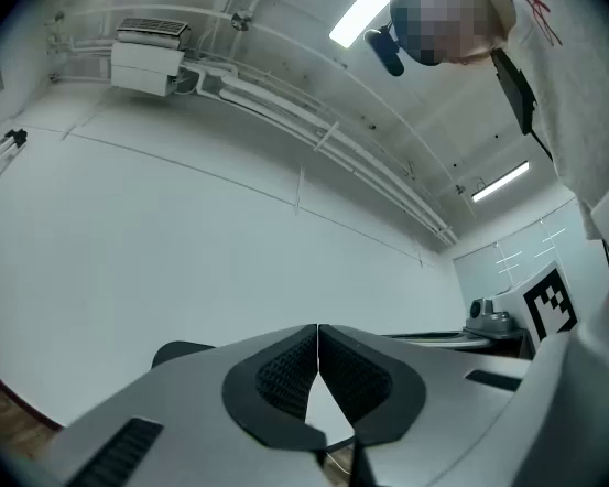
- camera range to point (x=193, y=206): 110 centimetres
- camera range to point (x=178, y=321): 80 centimetres
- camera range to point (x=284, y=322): 110 centimetres
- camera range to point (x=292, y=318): 114 centimetres
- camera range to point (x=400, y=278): 199 centimetres
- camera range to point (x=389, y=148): 245 centimetres
